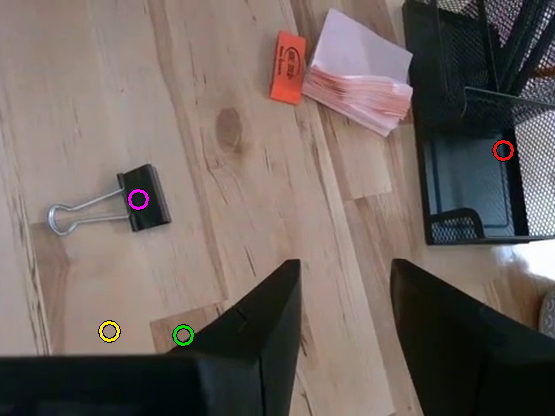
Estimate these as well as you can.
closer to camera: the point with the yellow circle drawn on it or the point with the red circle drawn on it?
the point with the yellow circle drawn on it

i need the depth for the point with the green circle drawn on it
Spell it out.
twenty centimetres

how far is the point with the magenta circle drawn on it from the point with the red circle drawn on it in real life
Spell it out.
twenty-nine centimetres

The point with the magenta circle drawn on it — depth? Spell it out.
twenty-one centimetres

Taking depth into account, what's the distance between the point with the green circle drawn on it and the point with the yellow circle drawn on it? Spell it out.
four centimetres

